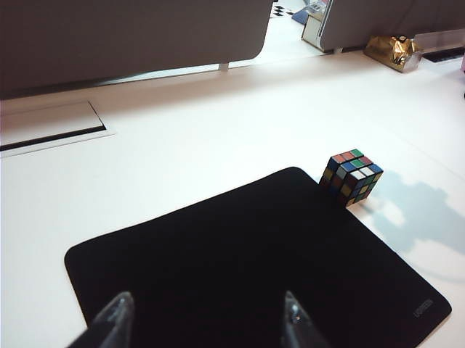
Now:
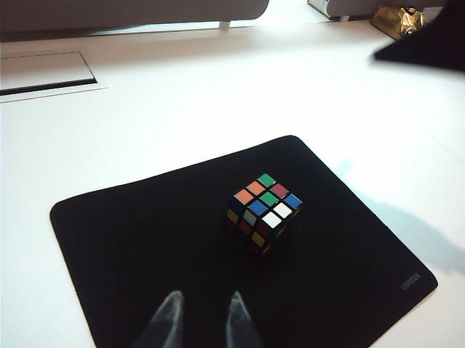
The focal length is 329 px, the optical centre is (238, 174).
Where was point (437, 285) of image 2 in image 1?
[450, 310]
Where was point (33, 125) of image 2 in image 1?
[47, 174]
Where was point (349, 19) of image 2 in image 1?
[342, 51]
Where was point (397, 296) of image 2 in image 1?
[411, 323]
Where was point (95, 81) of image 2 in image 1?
[104, 128]
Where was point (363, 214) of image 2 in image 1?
[370, 241]
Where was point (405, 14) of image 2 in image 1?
[396, 43]
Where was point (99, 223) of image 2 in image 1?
[112, 265]
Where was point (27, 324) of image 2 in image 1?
out of view
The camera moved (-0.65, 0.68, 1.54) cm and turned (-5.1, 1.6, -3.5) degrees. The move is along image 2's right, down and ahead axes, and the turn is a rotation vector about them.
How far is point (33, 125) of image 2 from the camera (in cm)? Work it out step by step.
In image 1: (47, 174)
Lens distortion: small
Without the rotation = (47, 174) rotated by (5.1, -1.6, 3.5) degrees = (35, 132)
Parallax in y = 132 − 125 = 7 px, too small to triangulate
Depth ≈ 42.7 cm
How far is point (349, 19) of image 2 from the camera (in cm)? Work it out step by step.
In image 1: (342, 51)
Lens distortion: small
Without the rotation = (342, 51) rotated by (5.1, -1.6, 3.5) degrees = (344, 24)
Parallax in x = 344 − 349 = -5 px, too small to triangulate
Depth ≈ 96.9 cm
